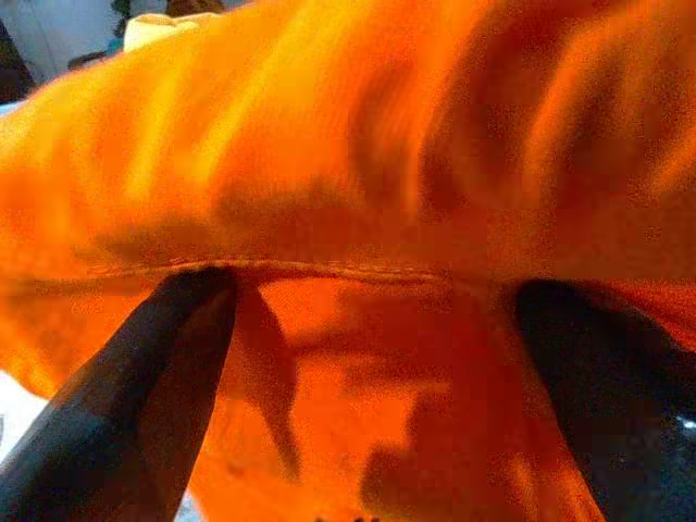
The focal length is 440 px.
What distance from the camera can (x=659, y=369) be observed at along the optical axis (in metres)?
0.06

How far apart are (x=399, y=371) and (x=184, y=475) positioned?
51 millimetres

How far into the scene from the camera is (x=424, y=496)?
10.6 cm

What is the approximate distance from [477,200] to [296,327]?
0.180ft

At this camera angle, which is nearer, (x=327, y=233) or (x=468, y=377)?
(x=327, y=233)

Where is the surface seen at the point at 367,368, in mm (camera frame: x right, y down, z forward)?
(3, 26, 107)

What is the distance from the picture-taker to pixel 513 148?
6.0cm

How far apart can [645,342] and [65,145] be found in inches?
3.88

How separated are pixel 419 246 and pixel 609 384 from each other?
0.119 feet

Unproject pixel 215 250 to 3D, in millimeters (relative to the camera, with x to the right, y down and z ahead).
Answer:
(-25, -2, 80)

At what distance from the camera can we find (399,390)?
107 millimetres

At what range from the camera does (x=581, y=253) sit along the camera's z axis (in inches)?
2.75

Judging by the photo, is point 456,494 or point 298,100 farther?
point 456,494

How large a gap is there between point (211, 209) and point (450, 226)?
0.123 feet

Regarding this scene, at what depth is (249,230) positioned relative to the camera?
72 millimetres

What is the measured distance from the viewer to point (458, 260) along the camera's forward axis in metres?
0.08

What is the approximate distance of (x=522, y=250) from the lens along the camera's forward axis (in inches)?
2.82

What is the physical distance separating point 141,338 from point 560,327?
0.07 m

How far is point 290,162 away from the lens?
63 mm

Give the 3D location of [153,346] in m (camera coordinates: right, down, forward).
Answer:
(-0.030, 0.013, 0.066)

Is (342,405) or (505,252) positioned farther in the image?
(342,405)
